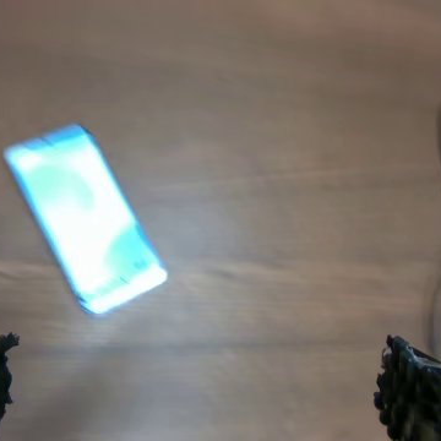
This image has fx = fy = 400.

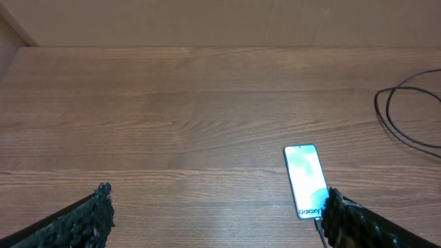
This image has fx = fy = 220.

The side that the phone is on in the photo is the right.
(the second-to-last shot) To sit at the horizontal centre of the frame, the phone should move right.
